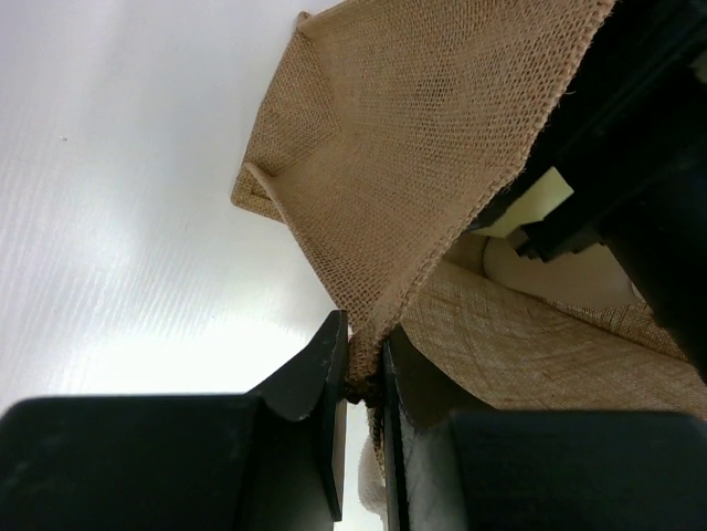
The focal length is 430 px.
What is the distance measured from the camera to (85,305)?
0.28 meters

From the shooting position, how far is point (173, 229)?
0.29 meters

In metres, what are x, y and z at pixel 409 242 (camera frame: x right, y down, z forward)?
(0.016, -0.007, 0.137)

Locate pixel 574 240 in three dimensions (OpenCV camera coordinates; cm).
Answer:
(7.5, -0.9, 14.9)

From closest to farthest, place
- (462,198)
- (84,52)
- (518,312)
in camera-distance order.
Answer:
(462,198) → (84,52) → (518,312)

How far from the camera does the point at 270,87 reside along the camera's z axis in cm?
30.5

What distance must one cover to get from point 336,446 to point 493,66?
0.370ft

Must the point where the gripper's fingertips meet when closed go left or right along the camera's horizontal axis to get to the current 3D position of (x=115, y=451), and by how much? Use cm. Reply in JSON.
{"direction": "left", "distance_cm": 1.9}

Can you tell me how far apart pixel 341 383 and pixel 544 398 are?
16.0 cm

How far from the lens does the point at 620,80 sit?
112mm

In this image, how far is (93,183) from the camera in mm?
269

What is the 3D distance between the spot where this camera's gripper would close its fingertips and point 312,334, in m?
0.21

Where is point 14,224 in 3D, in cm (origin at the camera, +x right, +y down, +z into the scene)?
(-20.7, -2.5, 25.6)

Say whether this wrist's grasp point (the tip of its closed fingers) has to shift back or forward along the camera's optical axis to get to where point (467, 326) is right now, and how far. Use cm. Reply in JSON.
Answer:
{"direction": "forward", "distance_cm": 14.5}

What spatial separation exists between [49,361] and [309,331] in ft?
0.58

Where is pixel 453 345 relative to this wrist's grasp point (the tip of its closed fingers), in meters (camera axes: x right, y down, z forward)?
(0.058, 0.031, 0.123)

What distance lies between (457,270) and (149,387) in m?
0.25

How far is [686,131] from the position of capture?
11.1 centimetres

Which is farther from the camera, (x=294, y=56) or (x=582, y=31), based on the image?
(x=294, y=56)

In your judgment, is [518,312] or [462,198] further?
[518,312]

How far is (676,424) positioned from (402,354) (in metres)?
0.08

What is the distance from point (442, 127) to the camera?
0.14 metres

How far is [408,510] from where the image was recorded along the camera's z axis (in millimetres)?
68

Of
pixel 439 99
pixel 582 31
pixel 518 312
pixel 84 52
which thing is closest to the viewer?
pixel 582 31

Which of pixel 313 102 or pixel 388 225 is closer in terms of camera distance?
pixel 388 225

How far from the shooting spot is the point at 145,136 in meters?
0.28

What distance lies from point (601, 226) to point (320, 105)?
213 mm
